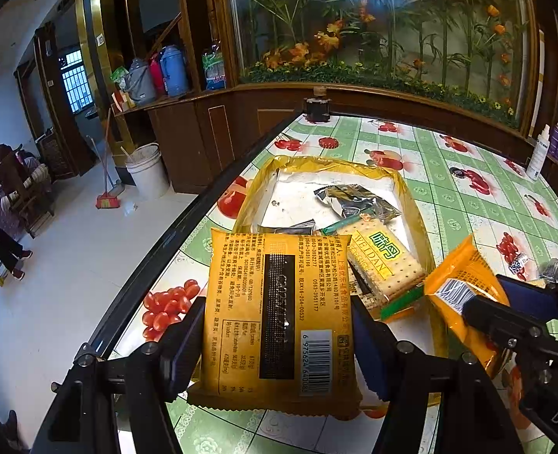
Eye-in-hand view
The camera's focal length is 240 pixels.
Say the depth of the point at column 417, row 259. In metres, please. 0.221 metres
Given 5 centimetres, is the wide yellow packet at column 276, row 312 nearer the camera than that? no
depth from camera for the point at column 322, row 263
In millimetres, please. 115 millimetres
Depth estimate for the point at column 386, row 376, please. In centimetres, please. 6.2 centimetres
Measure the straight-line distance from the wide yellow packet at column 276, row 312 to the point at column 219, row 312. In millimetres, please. 26 millimetres
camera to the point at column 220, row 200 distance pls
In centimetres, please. 31.8 centimetres
